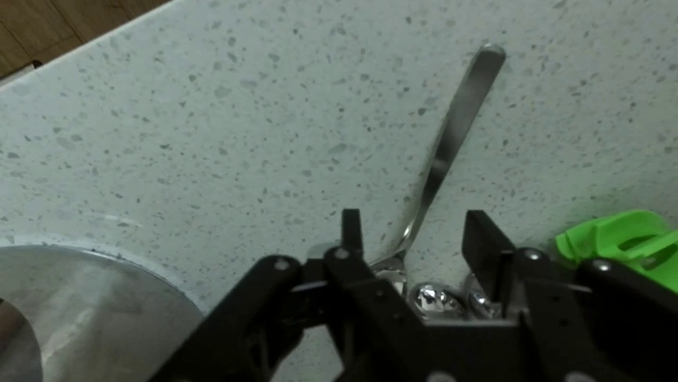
The silver spoon at (455, 132) and the pot at (116, 312) are 162 millimeters apart.
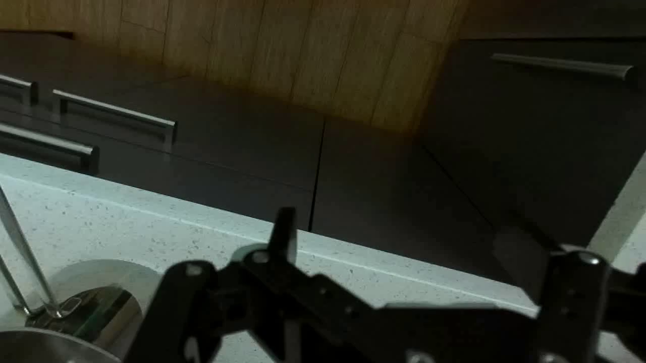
The spot at pixel (340, 66) and the pot at (96, 314) are 992 millimeters apart.
